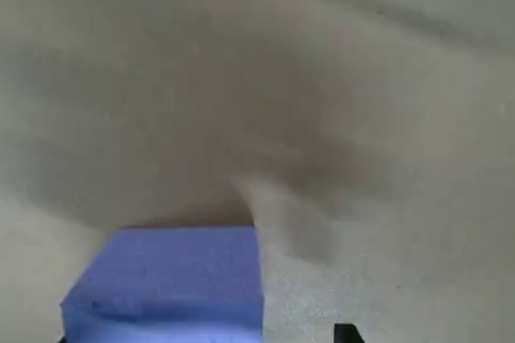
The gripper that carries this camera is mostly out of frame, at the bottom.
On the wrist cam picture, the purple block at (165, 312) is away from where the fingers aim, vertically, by 24 mm up.
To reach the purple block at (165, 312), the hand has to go left.
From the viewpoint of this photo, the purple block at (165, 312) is 113 mm away.
